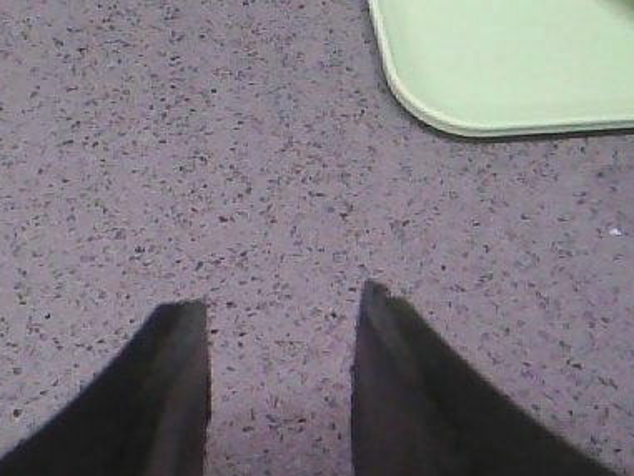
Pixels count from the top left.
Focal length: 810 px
- what's the real distance the surface at (536, 232) to the surface at (0, 385)
Roughly is fine.
- 192 millimeters.
- So how far away from us is the surface at (153, 248) in this picture? Roughly is fine.
- 287 millimeters.
- What depth does the camera see the surface at (536, 232) at? Roughly is fine.
- 306 millimeters.
- Which is farther out, the surface at (27, 85) or the surface at (0, 385)?
- The surface at (27, 85).
- From the surface at (230, 288), how far is the surface at (178, 148)? Roughly is fine.
- 62 millimeters.
